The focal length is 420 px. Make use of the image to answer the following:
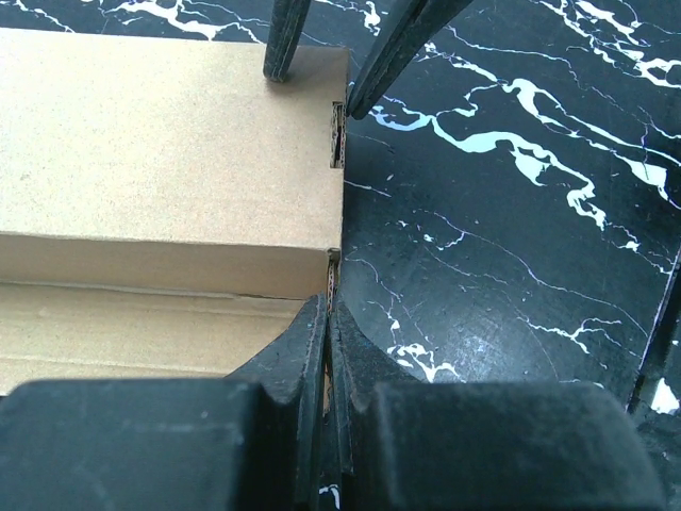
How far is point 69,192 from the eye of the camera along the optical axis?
13.9 centimetres

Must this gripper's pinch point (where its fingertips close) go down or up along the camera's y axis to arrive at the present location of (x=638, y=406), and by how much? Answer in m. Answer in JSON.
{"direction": "down", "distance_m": 0.042}

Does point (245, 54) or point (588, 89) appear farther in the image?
point (588, 89)

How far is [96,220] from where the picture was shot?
0.442 ft

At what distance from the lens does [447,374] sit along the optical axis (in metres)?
0.170

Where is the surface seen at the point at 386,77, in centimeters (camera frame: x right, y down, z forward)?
(1.9, -6.3, 14.6)

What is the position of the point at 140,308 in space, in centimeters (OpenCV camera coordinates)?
(-7.7, 2.0, 16.7)

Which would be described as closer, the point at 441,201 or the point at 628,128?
the point at 441,201

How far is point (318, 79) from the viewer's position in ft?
0.524

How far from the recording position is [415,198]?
0.201 meters

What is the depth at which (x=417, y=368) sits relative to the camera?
0.170 metres

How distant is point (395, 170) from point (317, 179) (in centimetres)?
7.5

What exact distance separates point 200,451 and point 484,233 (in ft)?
0.608

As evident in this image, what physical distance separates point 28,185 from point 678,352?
10.40 inches

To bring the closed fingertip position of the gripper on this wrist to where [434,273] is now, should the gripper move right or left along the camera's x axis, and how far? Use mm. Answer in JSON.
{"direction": "right", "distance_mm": 47}

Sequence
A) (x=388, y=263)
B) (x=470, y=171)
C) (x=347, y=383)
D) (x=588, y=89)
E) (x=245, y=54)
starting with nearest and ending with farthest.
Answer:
(x=347, y=383) < (x=245, y=54) < (x=388, y=263) < (x=470, y=171) < (x=588, y=89)

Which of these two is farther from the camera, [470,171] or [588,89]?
[588,89]

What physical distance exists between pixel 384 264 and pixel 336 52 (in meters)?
0.090

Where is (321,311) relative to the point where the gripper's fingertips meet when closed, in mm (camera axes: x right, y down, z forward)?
(-2, -2, -20)

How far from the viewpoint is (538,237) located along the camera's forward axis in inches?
7.67

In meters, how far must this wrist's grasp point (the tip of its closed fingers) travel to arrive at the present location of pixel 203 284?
0.051

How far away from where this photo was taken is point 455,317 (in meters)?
0.179

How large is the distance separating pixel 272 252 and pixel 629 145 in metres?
0.202

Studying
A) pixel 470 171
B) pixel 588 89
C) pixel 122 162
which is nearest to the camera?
pixel 122 162

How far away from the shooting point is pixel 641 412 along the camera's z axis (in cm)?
16.8

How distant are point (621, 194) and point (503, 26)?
0.124 m

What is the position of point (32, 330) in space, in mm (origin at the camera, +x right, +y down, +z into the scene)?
(-118, 28, 162)
